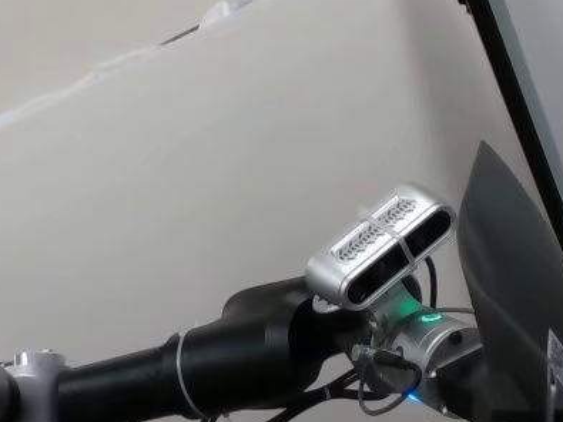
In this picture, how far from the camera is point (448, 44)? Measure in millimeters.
947 mm.
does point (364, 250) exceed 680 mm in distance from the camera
No.
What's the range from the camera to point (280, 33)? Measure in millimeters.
981 mm.
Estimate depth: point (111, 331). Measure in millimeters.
1060 mm.
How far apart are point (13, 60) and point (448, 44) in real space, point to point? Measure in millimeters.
597 mm.
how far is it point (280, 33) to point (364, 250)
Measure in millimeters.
513 mm.
